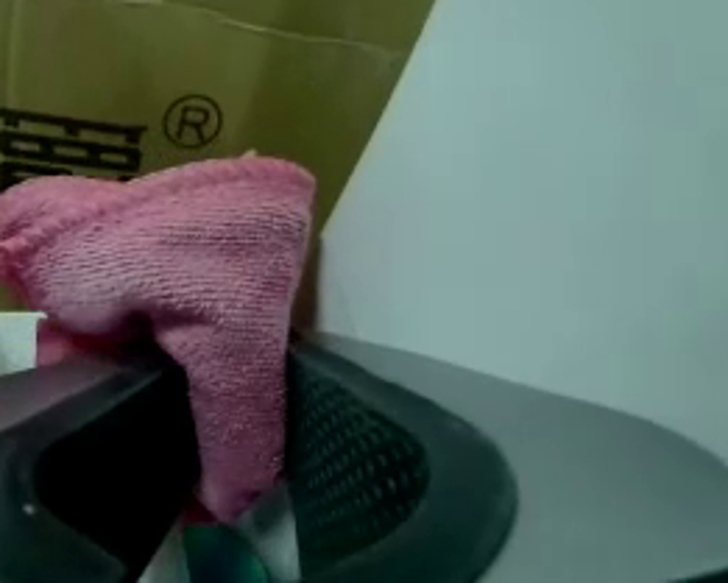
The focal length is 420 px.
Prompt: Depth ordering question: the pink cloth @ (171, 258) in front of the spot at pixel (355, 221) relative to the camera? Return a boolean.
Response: True

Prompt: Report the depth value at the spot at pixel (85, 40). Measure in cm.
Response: ~13.6 centimetres.

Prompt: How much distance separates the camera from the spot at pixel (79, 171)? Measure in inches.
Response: ~7.4 inches.

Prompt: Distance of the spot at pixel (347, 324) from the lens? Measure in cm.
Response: ~12.8 centimetres.

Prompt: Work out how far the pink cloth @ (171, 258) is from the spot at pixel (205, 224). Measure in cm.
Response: ~1.0 centimetres.

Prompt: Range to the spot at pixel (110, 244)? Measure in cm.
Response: ~8.2 centimetres.

